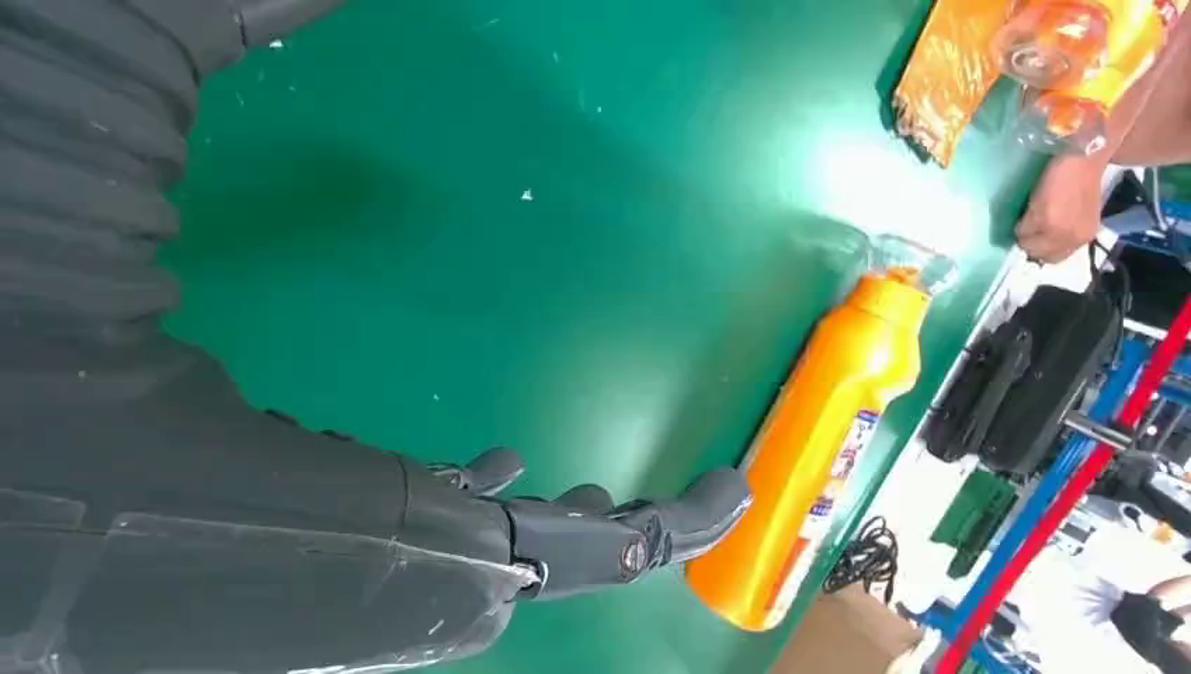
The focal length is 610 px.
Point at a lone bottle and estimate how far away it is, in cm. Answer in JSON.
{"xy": [822, 437], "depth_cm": 41.7}
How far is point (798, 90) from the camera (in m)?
0.329
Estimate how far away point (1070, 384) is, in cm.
81.1
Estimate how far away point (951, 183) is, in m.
0.516
